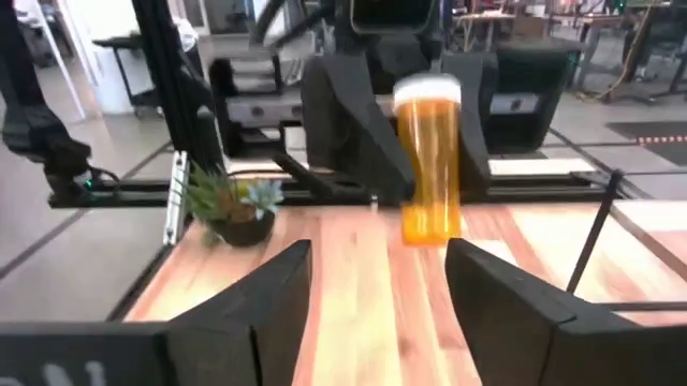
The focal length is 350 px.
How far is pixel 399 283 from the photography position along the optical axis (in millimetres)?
448

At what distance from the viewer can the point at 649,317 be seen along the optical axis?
0.389 meters

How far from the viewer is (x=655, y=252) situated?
0.280 m

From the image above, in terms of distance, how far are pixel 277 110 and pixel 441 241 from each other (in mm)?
105

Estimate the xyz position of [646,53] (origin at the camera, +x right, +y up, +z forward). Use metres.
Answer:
(3.270, 1.562, 3.789)

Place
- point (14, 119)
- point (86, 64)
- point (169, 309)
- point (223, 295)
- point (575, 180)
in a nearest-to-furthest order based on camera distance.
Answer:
point (223, 295)
point (169, 309)
point (14, 119)
point (575, 180)
point (86, 64)

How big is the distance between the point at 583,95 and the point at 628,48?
0.610 m

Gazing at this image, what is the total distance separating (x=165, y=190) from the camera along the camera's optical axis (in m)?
0.652

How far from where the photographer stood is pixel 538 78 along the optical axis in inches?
7.30

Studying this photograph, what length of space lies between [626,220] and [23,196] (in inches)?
121.86

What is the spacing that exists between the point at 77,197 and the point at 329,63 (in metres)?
0.668

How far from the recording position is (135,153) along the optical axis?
2941 millimetres

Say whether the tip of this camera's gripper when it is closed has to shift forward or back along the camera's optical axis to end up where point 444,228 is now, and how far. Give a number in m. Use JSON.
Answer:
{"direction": "forward", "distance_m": 0.020}

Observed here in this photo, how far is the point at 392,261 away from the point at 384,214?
0.385 ft

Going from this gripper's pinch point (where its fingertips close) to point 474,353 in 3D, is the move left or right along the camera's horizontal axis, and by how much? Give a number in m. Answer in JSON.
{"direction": "right", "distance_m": 0.021}

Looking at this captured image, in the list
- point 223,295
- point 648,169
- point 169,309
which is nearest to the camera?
point 223,295

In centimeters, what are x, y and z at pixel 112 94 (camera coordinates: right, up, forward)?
(-249.8, 105.8, 363.7)

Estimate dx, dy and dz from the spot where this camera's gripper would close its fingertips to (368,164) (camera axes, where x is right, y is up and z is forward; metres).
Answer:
(-0.002, 0.031, 0.033)

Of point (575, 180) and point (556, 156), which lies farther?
point (556, 156)

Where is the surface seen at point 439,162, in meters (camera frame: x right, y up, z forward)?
(0.033, 0.012, 0.128)

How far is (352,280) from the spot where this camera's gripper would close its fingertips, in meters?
0.359

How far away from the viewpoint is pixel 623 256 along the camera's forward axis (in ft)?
1.570

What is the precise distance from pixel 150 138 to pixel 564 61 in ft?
11.976

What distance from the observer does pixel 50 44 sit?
147.30 inches

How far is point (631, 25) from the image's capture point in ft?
12.289

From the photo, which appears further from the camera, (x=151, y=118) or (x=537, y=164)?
(x=151, y=118)
